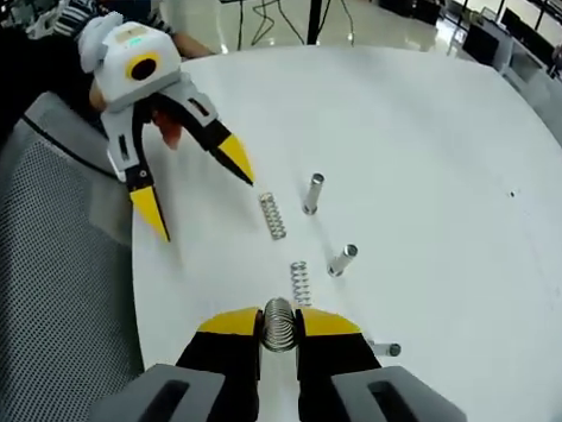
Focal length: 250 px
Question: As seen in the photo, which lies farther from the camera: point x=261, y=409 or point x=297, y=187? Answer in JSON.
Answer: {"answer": "point x=297, y=187"}

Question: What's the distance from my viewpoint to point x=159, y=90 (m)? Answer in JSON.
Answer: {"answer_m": 0.193}

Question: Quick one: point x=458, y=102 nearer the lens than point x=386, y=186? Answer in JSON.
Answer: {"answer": false}

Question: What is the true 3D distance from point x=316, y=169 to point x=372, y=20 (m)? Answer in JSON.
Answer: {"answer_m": 3.860}

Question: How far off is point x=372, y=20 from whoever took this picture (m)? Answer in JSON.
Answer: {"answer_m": 2.726}

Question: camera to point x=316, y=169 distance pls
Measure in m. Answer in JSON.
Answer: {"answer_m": 0.312}

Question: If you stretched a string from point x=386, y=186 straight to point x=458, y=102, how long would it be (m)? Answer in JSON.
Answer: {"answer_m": 0.360}

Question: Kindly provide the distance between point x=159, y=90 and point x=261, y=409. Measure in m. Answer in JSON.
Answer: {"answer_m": 0.307}

